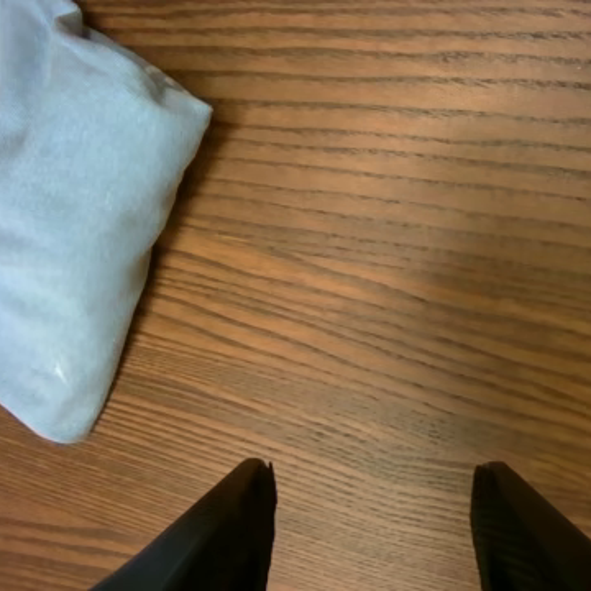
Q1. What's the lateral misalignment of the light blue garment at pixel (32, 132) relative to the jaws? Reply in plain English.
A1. The lateral offset of the light blue garment at pixel (32, 132) from the gripper fingertips is 12.4 centimeters left.

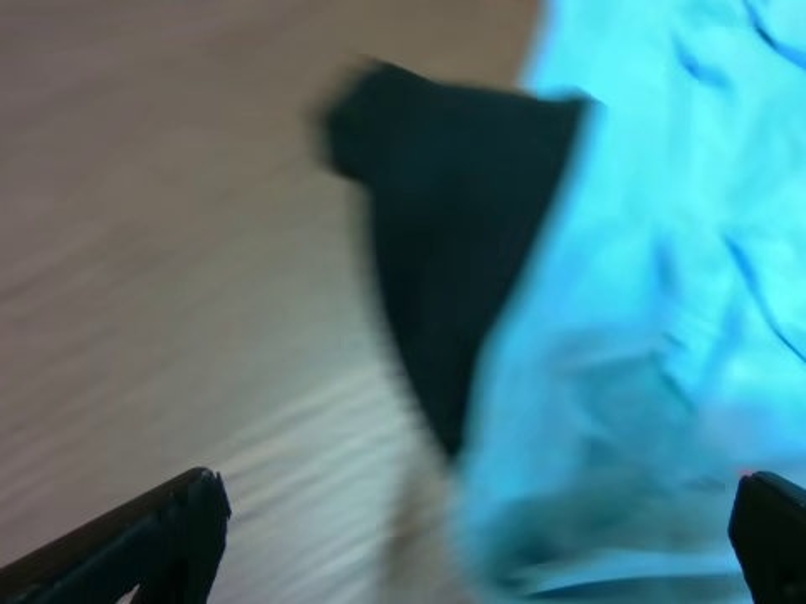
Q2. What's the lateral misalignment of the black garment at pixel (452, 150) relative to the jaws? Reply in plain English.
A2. The lateral offset of the black garment at pixel (452, 150) from the gripper fingertips is 1.4 centimeters left.

